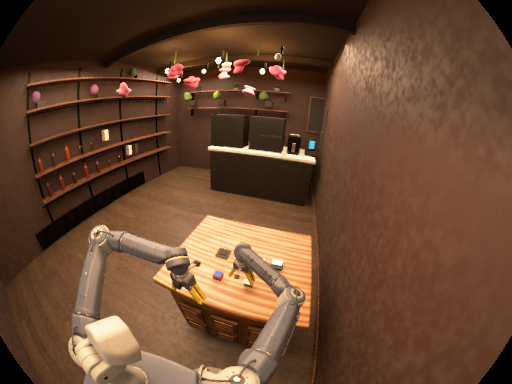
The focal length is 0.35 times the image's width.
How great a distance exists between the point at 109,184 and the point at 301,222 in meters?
4.259

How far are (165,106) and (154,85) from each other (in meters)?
0.793

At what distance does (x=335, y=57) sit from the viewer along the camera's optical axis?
2.412 metres

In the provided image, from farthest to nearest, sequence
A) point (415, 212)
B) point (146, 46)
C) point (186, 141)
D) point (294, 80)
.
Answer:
point (186, 141)
point (294, 80)
point (146, 46)
point (415, 212)

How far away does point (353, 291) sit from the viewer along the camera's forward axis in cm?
94.7

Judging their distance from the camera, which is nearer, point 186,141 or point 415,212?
point 415,212

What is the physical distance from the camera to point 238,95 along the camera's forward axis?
4.409 meters

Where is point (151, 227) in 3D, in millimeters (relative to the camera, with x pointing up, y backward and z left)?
(-622, -2683, 1830)

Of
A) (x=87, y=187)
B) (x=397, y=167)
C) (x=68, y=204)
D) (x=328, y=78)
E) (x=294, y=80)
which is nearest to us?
(x=397, y=167)

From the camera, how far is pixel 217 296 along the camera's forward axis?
0.934 metres

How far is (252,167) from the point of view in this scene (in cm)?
372.9

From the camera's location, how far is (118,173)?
10.740 ft

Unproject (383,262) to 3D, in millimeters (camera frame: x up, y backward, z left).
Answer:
(-373, -713, -674)

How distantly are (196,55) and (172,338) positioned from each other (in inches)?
188.50

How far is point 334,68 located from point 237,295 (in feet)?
12.409

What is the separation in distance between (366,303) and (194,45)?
4.115m

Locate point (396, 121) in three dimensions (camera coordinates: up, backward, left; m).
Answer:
(0.408, -0.739, -0.814)

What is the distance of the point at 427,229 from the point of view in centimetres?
44.1

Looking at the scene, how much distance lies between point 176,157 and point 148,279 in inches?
179.97

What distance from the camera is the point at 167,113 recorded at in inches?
177.58

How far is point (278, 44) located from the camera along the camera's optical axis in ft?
7.603

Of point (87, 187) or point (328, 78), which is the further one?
point (328, 78)

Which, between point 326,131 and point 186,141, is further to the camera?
point 186,141
